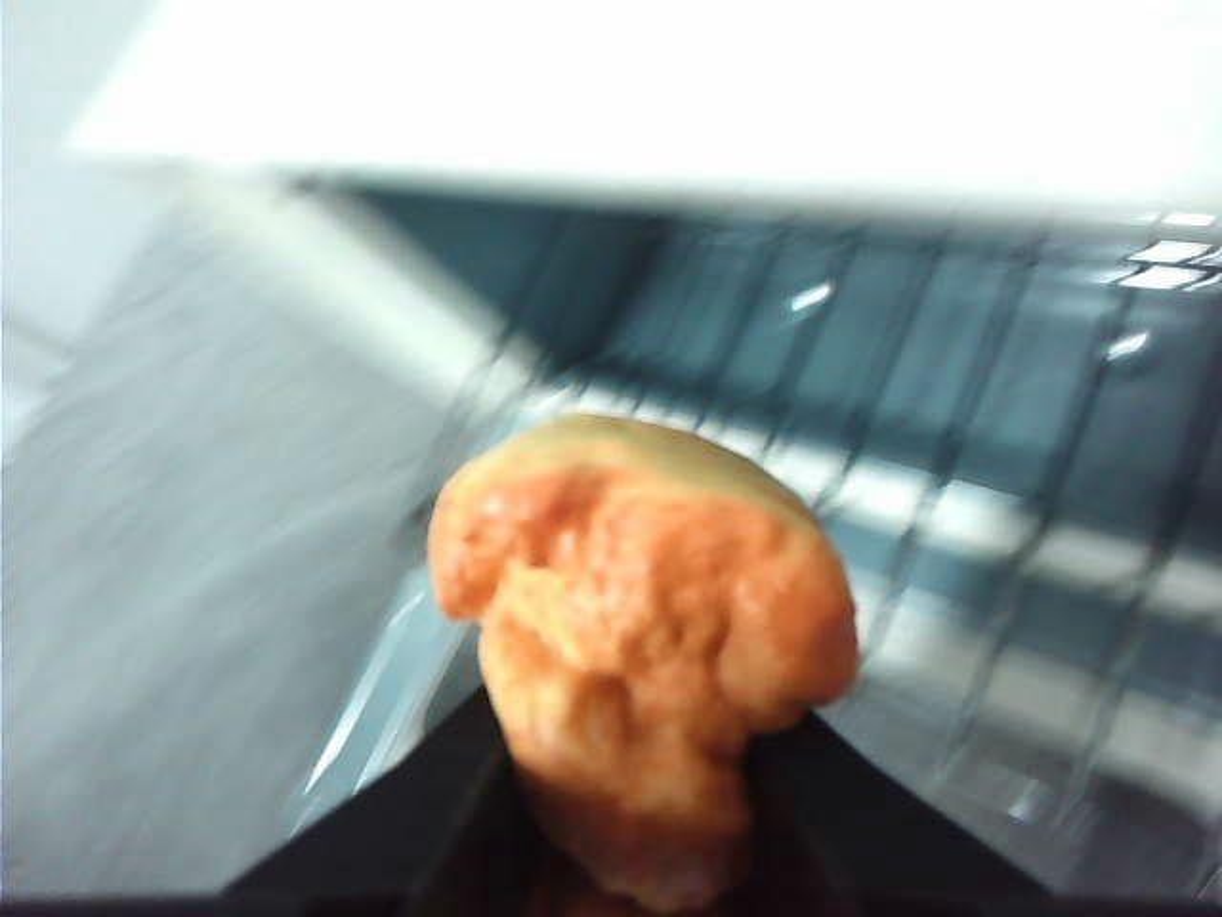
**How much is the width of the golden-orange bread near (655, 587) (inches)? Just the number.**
1.5

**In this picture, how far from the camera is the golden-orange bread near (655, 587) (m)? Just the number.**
0.084

